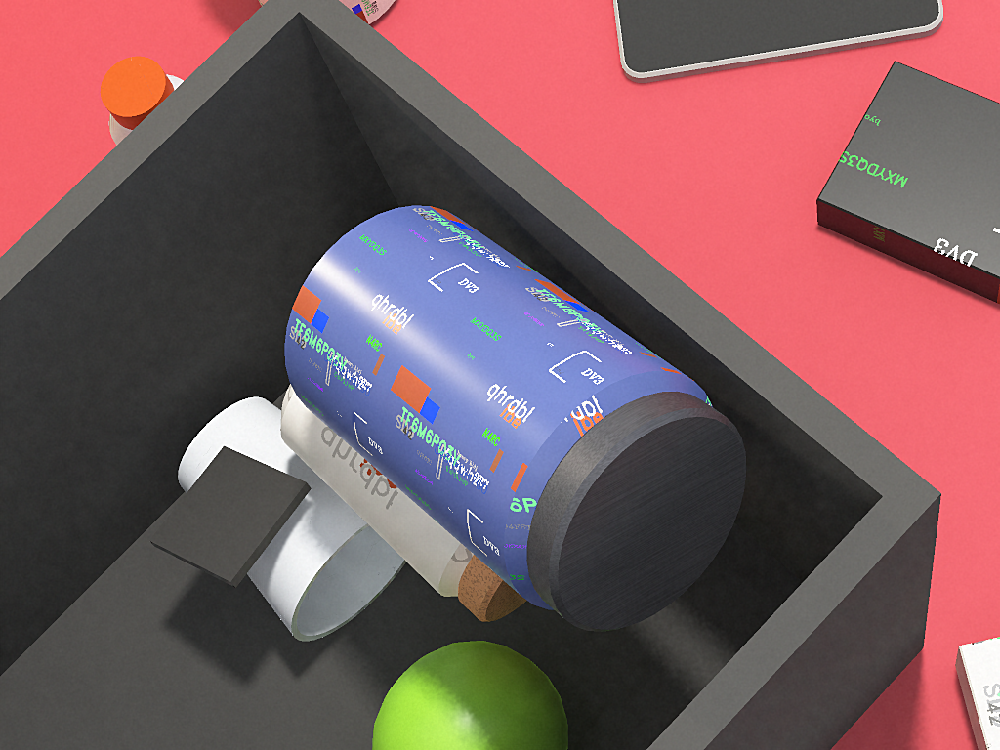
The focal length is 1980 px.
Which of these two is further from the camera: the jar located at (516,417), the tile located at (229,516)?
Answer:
The tile.
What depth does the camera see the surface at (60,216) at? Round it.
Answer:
About 70 centimetres.
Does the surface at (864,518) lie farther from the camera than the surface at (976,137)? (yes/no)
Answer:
No.
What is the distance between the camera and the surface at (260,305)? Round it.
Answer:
About 84 centimetres.
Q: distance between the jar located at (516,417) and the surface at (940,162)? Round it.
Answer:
About 33 centimetres.
